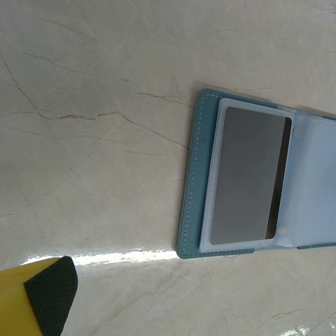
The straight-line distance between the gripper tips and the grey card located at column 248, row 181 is 9.2 cm.
